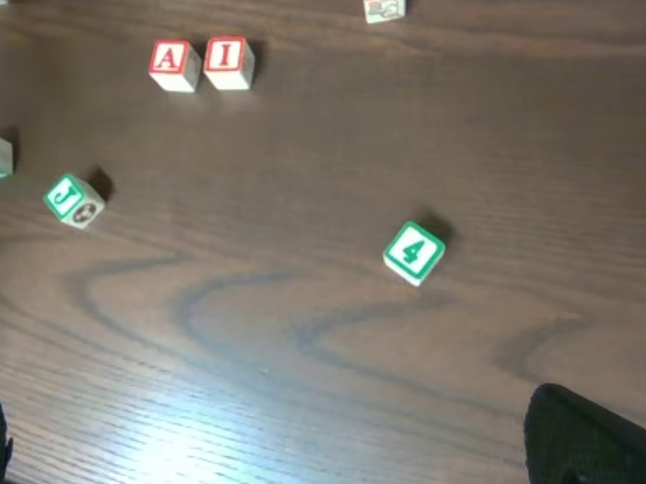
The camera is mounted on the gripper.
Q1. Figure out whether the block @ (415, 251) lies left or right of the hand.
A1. Right

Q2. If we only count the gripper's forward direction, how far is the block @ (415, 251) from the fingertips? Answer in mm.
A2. 239 mm

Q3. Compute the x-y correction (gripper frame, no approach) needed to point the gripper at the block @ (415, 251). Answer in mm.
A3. Right 100 mm; down 84 mm

